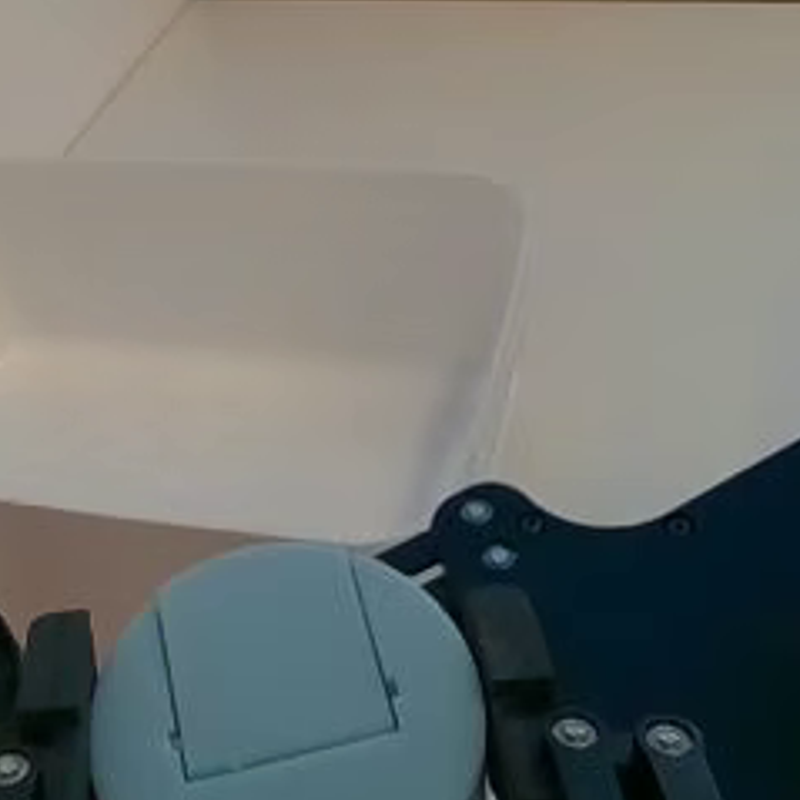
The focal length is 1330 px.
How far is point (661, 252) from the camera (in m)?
0.655
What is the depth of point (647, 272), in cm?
64.6
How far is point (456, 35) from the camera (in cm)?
86.2
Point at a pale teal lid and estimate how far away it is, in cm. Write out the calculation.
Pixel: (279, 721)
Endpoints: (93, 751), (480, 721)
Apparent size = sqrt((480 - 93)^2 + (751 - 721)^2) = 388 px
Physical size: about 4.9 cm
Depth = focal length * physical size / apparent size = 1330 * 4.9 / 388 = 16.8 cm
